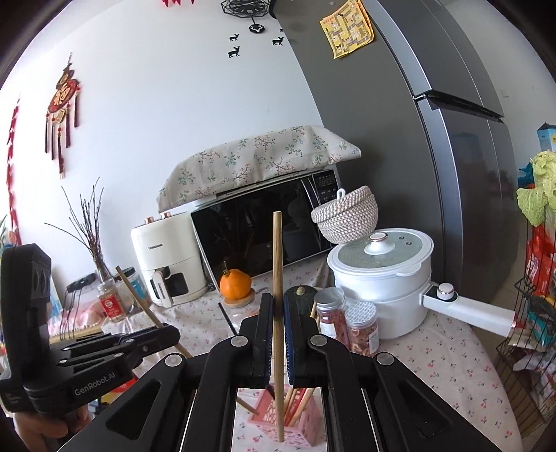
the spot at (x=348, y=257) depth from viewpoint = 42.9 centimeters
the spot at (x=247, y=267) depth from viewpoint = 62.5 centimeters
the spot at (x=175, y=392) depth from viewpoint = 5.2 centimeters
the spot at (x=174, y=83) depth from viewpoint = 71.5 centimeters
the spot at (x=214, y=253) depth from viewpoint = 58.8 centimeters
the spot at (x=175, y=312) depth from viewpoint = 63.2 centimeters
